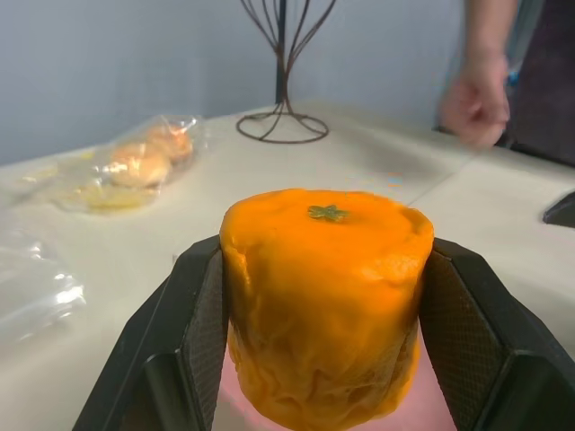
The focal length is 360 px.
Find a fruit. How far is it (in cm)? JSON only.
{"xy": [325, 313], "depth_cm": 7.0}
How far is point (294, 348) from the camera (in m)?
0.075
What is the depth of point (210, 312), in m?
0.072
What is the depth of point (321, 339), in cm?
7.2
